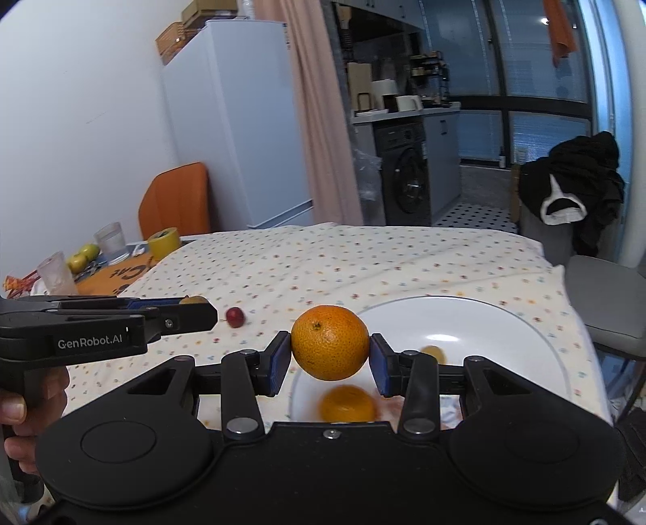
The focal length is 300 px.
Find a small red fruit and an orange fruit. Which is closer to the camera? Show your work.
Small red fruit: pixel (234, 314), depth ≈ 34.8 cm
Orange fruit: pixel (330, 339), depth ≈ 13.1 cm
Comparison: 13.1 < 34.8
Answer: orange fruit
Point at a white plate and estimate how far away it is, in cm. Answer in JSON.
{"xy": [465, 327], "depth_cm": 25.4}
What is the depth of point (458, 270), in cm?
37.9
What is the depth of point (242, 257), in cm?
53.8
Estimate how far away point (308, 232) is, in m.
0.57
